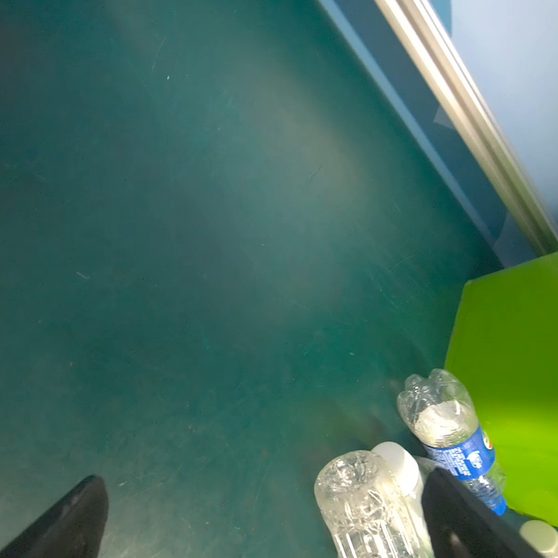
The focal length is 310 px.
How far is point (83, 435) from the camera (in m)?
0.174
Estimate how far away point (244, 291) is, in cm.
24.5
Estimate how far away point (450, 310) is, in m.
0.404
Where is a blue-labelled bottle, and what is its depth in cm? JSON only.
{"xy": [437, 409], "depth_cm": 27.6}
